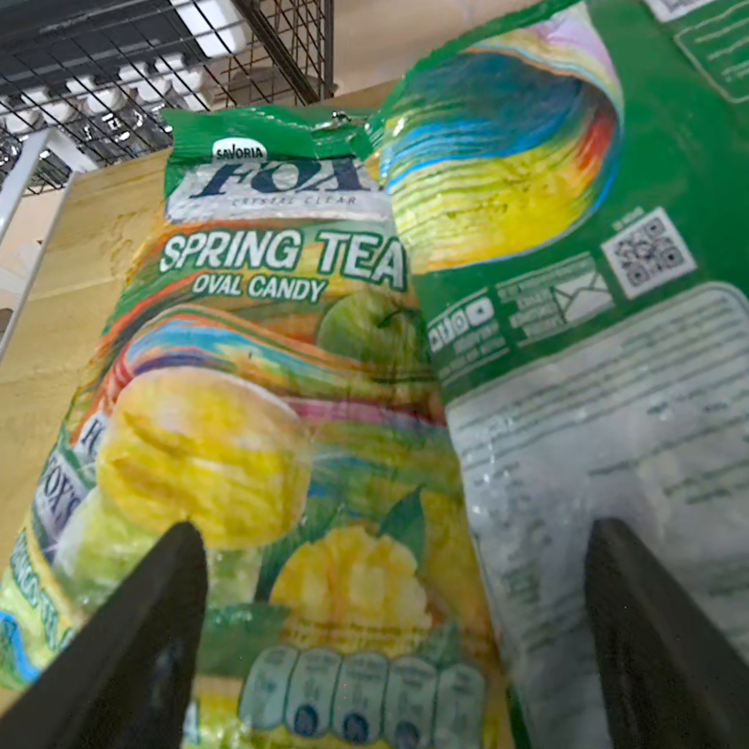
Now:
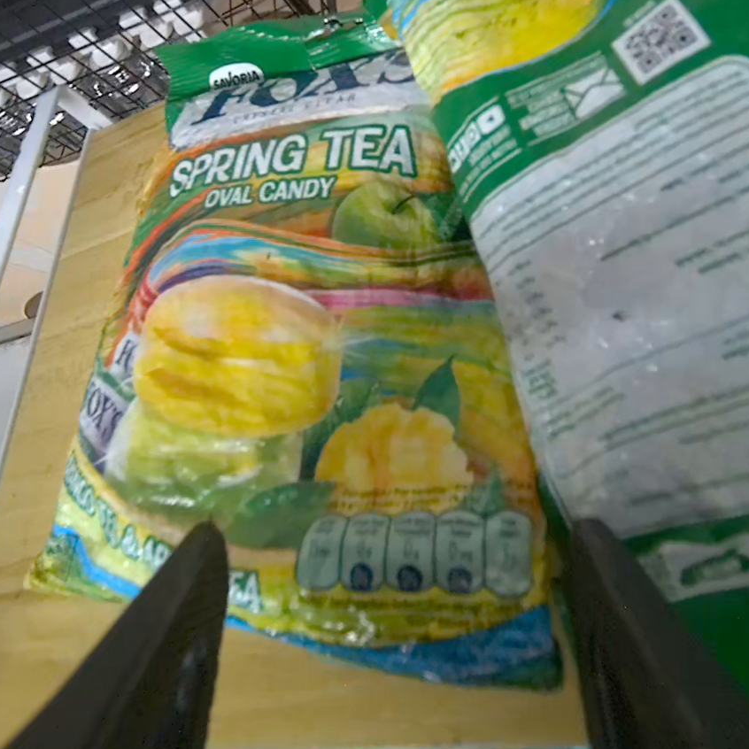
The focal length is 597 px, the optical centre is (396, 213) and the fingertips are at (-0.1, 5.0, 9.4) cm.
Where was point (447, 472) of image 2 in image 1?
[405, 611]
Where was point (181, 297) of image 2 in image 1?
[156, 385]
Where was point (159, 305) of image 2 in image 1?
[133, 389]
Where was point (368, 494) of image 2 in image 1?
[323, 625]
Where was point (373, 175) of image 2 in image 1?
[364, 285]
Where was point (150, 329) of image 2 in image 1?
[121, 413]
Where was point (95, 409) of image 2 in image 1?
[52, 488]
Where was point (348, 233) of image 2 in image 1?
[332, 342]
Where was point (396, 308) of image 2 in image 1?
[371, 425]
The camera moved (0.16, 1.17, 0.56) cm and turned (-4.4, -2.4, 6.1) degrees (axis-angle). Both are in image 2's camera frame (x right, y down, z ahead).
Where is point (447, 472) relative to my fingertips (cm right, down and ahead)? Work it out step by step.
Same point in image 1: (405, 611)
Lens distortion: small, but non-square pixels can throw off triangulation
Estimated depth ≈ 10.1 cm
Right of the camera ≈ 0.8 cm
Down from the camera ≈ 4.1 cm
From the fingertips = (right, down, depth) − fingertips = (0.8, 4.1, 10.1) − (-0.1, 5.0, 9.4) = (0.9, -0.9, 0.7) cm
Would closing now pinch that exact spot? maybe
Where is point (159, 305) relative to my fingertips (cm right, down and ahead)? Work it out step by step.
Same point in image 1: (133, 389)
Lens distortion: small, but non-square pixels can throw off triangulation
Estimated depth ≈ 13.0 cm
Right of the camera = (x − centre x) × depth / focal length = (159 − 396) × 13.0 / 597 = -5.2 cm
Down from the camera = (y − centre y) × depth / focal length = (305 − 213) × 13.0 / 597 = 2.0 cm
From the fingertips = (right, down, depth) − fingertips = (-5.2, 2.0, 13.0) − (-0.1, 5.0, 9.4) = (-5.1, -3.0, 3.6) cm
Would closing now pinch that exact spot? no
